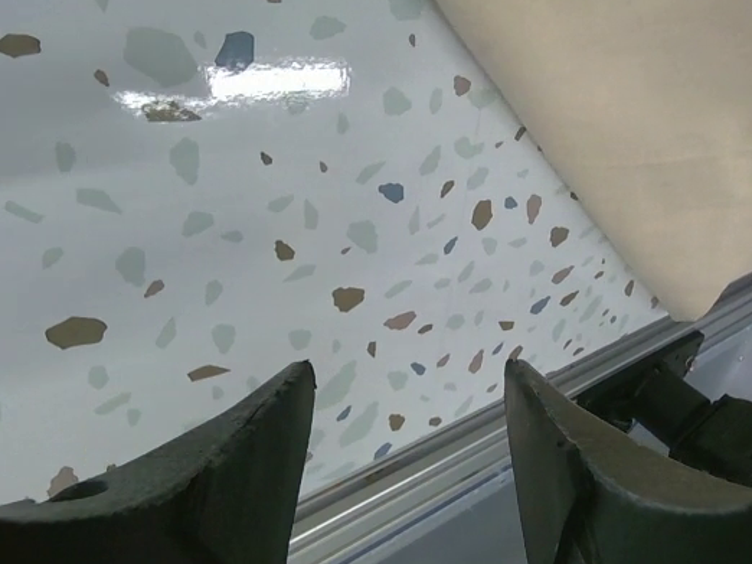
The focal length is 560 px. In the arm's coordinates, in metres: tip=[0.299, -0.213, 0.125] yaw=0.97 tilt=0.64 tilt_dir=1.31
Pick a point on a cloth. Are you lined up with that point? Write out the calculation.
Cloth: at (696, 71)
Where the gripper would land if lowered vertically: (254, 195)
Error right in the picture ≈ 0.203 m
Error up in the picture ≈ 0.028 m
Picture right, in the arm's axes = (cos(yaw), sin(yaw)) = (cos(0.97), sin(0.97)) = (0.565, 0.825)
Picture up, in the arm's axes = (-sin(yaw), cos(yaw)) = (-0.825, 0.565)
Move = error right × picture right + error up × picture up = 0.203 × (0.565, 0.825) + 0.028 × (-0.825, 0.565) = (0.092, 0.183) m
New position = tip + move = (0.299, -0.213) + (0.092, 0.183) = (0.391, -0.030) m
Length of the move = √(0.092² + 0.183²) = 0.205 m
Lined up (within 0.02 m)? 0.205 ≥ 0.02, so no
